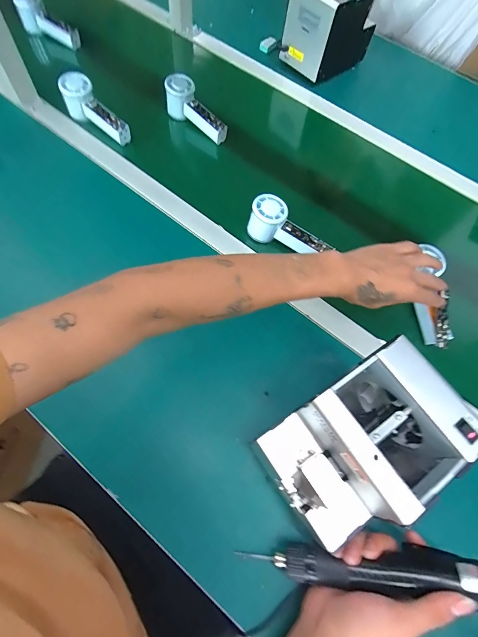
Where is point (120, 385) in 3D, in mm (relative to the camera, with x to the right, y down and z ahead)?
(-166, 94, 448)

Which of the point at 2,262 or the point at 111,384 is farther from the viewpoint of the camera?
the point at 2,262

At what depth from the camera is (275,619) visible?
33.8cm

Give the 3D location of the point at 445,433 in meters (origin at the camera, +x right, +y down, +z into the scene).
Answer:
(0.191, 0.107, 0.297)

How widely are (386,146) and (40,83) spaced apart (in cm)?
71.5

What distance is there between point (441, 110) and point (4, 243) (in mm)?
1293

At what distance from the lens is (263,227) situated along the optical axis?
53.1 cm

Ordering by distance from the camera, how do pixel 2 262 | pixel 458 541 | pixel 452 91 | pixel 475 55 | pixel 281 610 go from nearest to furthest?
pixel 281 610
pixel 458 541
pixel 452 91
pixel 2 262
pixel 475 55

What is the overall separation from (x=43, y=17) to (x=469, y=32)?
999mm

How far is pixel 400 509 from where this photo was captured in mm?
268

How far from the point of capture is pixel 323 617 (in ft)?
0.995

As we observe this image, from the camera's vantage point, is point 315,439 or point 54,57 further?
point 54,57

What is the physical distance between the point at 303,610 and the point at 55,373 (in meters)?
0.340

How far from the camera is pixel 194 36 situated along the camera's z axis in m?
0.780

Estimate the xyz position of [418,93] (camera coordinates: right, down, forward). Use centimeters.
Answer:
(45.5, -57.1, 81.1)

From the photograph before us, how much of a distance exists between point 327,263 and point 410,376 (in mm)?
149

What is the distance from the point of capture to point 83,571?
334mm

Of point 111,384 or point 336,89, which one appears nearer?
point 111,384

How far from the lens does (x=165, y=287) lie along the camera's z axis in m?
0.285

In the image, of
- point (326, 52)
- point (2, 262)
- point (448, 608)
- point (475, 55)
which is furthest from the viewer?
point (475, 55)

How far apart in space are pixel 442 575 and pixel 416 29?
1.148 m

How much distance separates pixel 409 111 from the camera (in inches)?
29.70

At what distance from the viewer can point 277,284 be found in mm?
336
